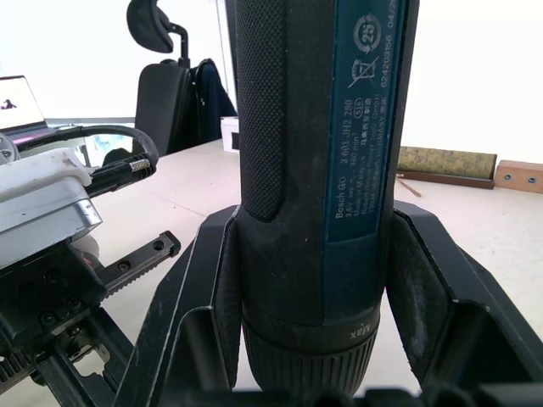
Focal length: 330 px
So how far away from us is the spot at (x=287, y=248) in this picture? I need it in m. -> 0.070 metres.
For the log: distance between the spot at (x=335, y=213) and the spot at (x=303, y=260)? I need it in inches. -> 0.5 inches.
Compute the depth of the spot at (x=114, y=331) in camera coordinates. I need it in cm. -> 13.0 centimetres.
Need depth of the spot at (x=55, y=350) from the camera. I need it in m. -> 0.126 metres.
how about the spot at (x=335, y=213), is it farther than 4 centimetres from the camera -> Yes.
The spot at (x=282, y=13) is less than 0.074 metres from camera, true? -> Yes.
